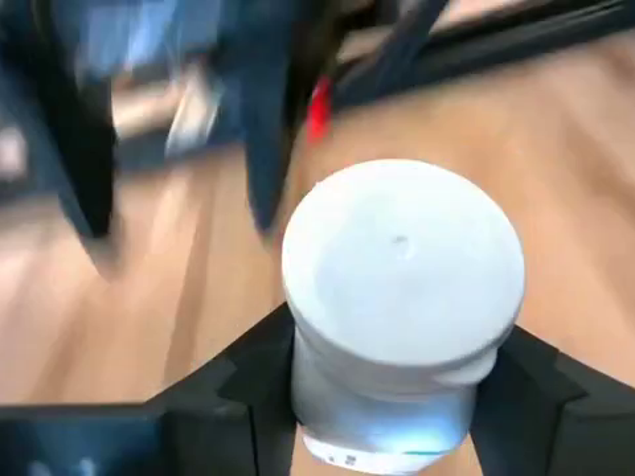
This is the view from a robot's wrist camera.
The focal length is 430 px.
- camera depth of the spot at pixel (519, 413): 6.8 cm
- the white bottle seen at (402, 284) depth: 6.8 cm
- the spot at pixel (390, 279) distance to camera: 6.9 cm
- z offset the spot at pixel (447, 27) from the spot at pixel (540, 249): 15.6 cm
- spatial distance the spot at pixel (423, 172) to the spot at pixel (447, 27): 38.0 cm
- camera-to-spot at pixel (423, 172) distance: 8.1 cm
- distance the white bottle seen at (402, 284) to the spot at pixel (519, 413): 2.9 cm
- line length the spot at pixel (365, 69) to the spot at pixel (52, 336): 33.8 cm
